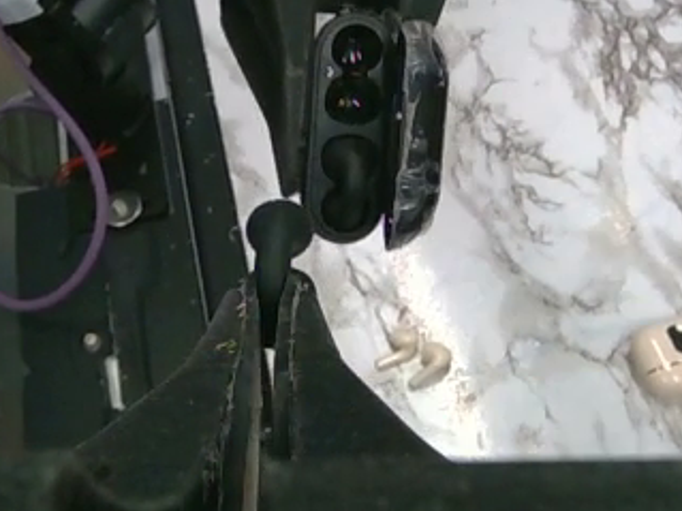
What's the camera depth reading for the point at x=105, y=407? About 530 millimeters
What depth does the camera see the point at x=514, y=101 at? About 628 millimeters
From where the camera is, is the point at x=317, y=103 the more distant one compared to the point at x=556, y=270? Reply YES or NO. NO
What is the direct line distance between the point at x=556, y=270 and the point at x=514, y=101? About 144 millimeters
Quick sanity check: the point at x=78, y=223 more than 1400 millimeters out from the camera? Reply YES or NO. NO
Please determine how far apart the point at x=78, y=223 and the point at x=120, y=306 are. About 75 millimeters
